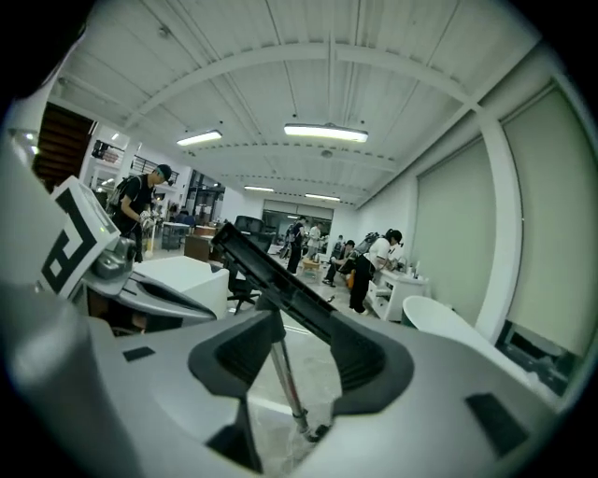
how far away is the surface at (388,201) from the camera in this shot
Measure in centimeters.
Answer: 300.9
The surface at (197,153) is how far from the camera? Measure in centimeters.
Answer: 300.3
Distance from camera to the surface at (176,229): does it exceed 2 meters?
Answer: Yes
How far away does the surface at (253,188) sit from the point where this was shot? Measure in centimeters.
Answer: 444.8
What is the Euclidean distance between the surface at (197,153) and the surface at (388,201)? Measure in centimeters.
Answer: 513.3
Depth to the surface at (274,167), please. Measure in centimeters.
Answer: 379.1
